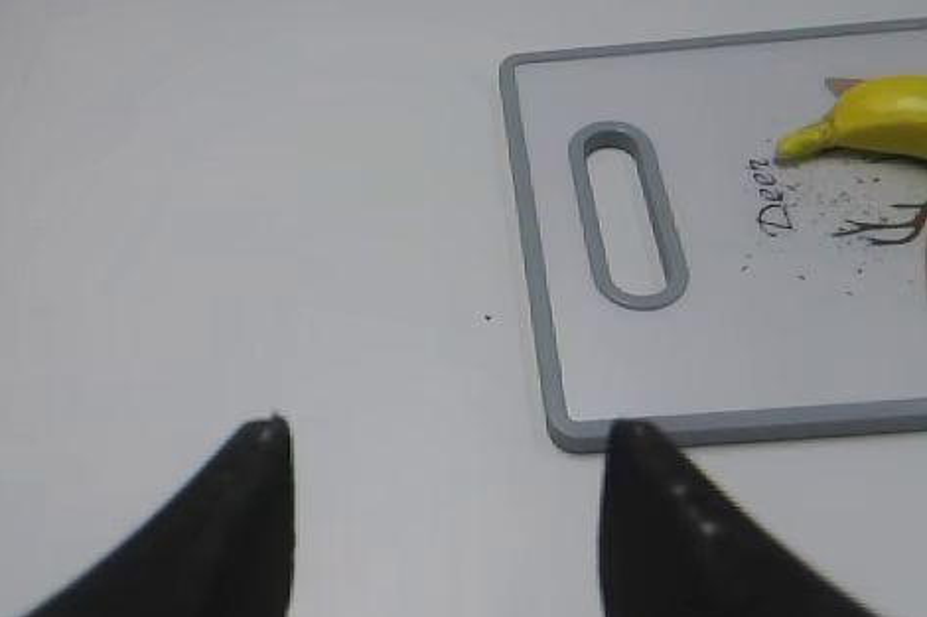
- Depth estimate for the cutting board @ (553, 284), please. Measure in cm. Number only.
= 41.6
- Please say if the cutting board @ (553, 284) is on the left or right of the tool.
= right
